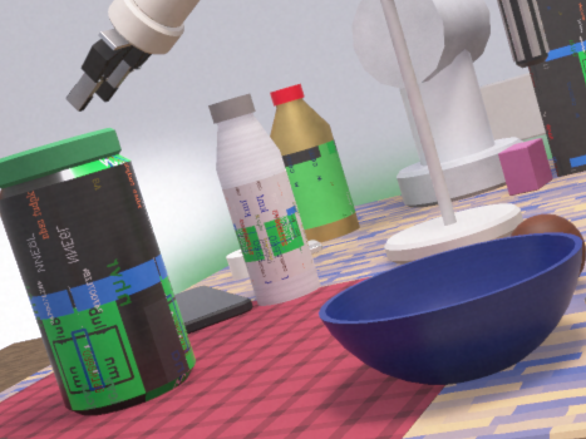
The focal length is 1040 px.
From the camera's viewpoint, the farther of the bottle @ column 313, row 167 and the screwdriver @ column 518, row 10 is the bottle.
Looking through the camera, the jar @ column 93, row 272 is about 0.54 meters away.
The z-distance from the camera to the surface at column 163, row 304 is 0.56 meters.
